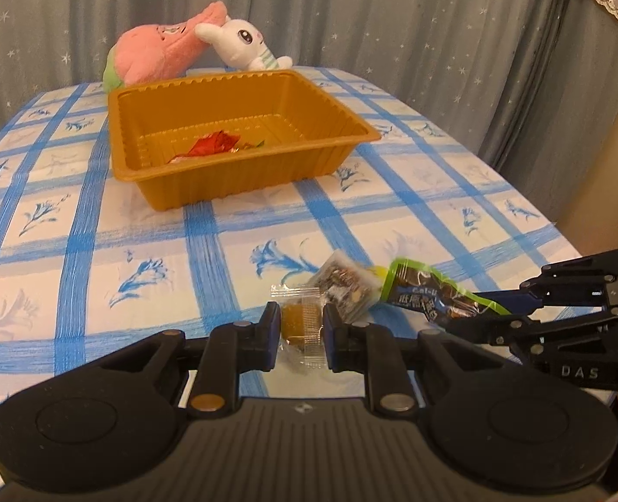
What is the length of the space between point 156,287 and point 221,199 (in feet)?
0.388

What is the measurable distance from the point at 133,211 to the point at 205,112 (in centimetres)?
19.5

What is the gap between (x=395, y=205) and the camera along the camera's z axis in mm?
350

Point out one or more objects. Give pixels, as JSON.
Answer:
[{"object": "clear-wrapped sweet", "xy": [301, 326]}, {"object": "orange tray", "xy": [242, 130]}]

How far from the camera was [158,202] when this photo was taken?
0.271 metres

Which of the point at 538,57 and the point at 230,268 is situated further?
the point at 538,57

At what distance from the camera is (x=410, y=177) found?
0.399 m

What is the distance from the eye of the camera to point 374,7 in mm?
707

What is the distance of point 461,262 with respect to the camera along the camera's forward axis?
0.299 m

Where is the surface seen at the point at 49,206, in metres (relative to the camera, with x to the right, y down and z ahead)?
(-0.274, -0.042, 0.259)

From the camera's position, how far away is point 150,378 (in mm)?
66

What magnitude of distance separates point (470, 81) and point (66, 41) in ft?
4.212

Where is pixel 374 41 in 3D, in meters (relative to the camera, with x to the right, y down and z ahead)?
(0.196, -0.606, 0.784)

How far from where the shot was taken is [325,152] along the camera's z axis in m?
0.325

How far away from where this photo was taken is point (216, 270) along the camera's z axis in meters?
0.248

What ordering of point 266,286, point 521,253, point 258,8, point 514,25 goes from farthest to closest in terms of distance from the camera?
1. point 514,25
2. point 258,8
3. point 521,253
4. point 266,286

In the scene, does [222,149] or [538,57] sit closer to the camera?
[222,149]

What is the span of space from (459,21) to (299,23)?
2.075ft
